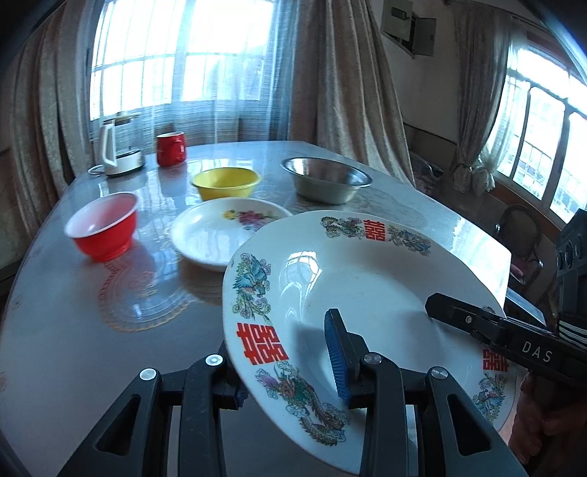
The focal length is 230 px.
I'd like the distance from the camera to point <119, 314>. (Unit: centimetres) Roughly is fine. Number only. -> 16
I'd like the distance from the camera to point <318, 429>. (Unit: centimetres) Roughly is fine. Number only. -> 6
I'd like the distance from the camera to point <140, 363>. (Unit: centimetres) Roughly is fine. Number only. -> 12
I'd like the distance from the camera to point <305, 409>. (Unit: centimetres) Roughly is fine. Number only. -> 6
